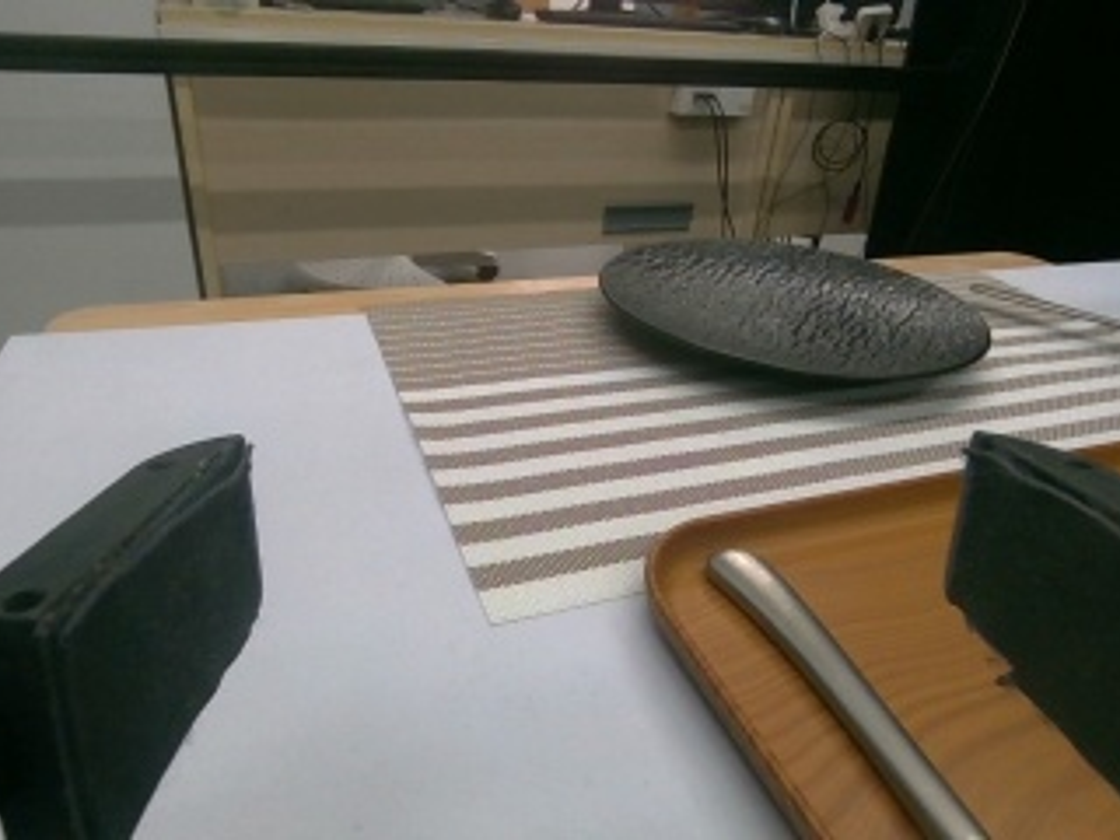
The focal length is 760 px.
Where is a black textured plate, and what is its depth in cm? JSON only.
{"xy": [782, 306], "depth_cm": 44.6}
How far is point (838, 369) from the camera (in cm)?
37.5
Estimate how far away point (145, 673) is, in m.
0.069
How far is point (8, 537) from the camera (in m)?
0.242
